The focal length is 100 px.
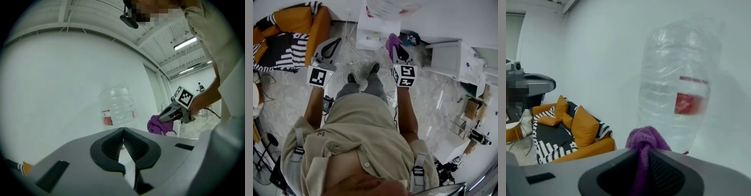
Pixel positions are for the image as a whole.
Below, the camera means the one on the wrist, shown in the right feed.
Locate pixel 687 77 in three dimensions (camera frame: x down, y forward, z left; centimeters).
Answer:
(-5.7, 21.8, -15.2)

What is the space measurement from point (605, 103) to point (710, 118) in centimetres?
90.4

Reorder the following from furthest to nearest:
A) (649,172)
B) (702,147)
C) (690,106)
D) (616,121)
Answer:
(616,121)
(702,147)
(690,106)
(649,172)

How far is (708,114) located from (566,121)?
162.6 cm

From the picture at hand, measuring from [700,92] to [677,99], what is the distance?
0.239 ft

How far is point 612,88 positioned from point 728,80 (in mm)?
867

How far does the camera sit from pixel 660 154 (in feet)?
0.29

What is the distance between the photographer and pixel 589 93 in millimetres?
1175

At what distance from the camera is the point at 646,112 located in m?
0.31

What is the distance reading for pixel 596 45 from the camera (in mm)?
1025

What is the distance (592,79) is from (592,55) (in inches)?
11.30

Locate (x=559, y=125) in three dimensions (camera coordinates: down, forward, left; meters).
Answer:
(0.402, 1.337, 1.061)

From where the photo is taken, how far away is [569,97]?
168.3 centimetres

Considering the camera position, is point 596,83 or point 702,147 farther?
point 596,83

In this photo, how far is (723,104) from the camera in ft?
1.16

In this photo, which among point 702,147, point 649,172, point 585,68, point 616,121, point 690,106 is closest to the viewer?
point 649,172

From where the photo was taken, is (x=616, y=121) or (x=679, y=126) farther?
(x=616, y=121)

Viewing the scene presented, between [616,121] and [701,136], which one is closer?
[701,136]

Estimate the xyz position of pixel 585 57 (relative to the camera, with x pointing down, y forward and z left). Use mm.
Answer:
(-532, 1208, 578)

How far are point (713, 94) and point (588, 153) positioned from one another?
3.364 feet

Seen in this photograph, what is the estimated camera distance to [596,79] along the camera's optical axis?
1050 mm

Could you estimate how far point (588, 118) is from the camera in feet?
3.31

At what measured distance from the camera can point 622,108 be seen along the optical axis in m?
0.84
